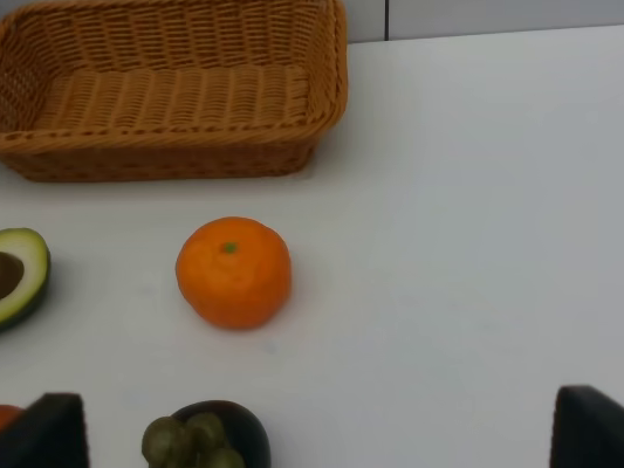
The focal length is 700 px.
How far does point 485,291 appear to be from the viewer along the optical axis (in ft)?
1.520

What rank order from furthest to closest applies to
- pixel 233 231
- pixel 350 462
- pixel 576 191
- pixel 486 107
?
pixel 486 107
pixel 576 191
pixel 233 231
pixel 350 462

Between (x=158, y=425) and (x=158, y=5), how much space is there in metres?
0.407

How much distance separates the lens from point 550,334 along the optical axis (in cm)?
43.7

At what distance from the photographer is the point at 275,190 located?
54.9 centimetres

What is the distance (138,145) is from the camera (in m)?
0.494

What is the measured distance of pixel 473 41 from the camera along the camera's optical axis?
66.5 centimetres

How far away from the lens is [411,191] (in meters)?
0.534

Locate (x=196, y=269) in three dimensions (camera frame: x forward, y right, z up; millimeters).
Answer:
(431, -71, -22)

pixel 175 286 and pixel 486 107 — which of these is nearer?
pixel 175 286

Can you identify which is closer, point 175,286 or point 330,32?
point 175,286

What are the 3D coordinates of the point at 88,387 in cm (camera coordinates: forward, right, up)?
(43.8, -14.0, -9.6)

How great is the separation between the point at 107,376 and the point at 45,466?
35.9 centimetres

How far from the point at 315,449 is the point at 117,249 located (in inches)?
8.63

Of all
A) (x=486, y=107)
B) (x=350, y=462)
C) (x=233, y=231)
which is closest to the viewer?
(x=350, y=462)

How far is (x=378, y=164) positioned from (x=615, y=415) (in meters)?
0.463

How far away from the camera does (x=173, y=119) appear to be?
0.622m

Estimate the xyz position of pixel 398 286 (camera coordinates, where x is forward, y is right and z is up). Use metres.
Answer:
(0.473, 0.058, -0.035)

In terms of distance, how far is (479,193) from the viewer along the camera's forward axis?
0.527 m

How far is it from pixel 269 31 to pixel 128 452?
394 millimetres

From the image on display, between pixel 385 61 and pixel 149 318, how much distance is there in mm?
335

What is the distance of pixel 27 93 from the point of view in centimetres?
63.3

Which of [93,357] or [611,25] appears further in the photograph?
[611,25]
